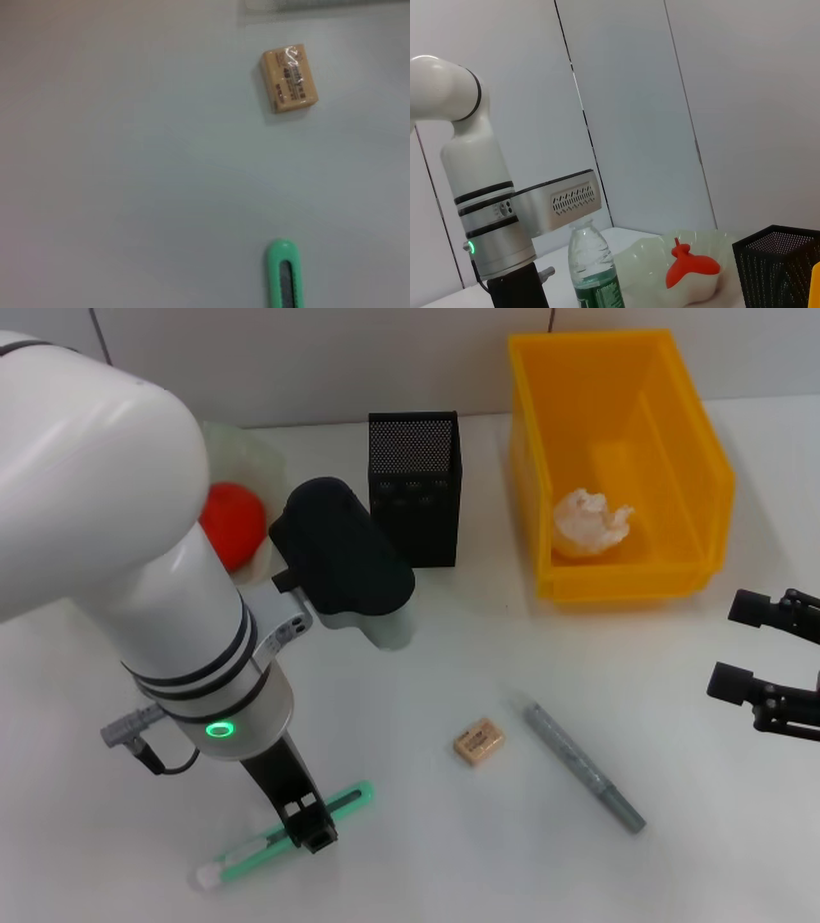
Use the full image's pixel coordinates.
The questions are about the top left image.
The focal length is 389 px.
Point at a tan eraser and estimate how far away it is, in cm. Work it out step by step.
Location: (289, 77)
Edges: (279, 48), (297, 109)
Apparent span = sqrt((297 - 279)**2 + (109 - 48)**2) = 64 px
True span ~ 3.4 cm
Depth = focal length * true span / apparent span = 389 * 3.4 / 64 = 20.7 cm
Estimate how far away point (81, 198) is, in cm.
20.2
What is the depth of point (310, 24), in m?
0.23
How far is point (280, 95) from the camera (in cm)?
20.5
